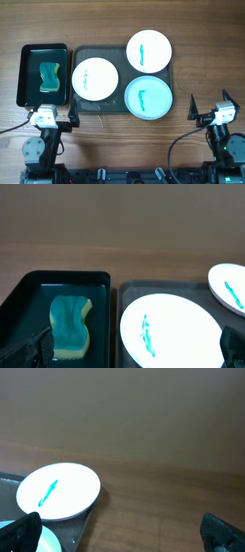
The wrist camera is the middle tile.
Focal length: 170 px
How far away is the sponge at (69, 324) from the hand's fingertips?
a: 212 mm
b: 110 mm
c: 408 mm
a: 212 mm
